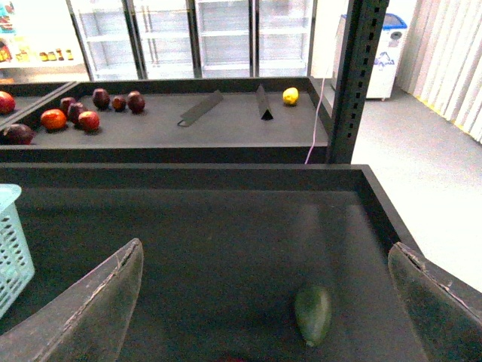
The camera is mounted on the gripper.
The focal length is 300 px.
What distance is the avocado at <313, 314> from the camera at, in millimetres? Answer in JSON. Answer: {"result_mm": 463}
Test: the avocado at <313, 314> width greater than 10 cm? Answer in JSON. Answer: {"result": false}
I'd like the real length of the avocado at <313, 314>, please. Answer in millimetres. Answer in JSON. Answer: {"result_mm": 94}
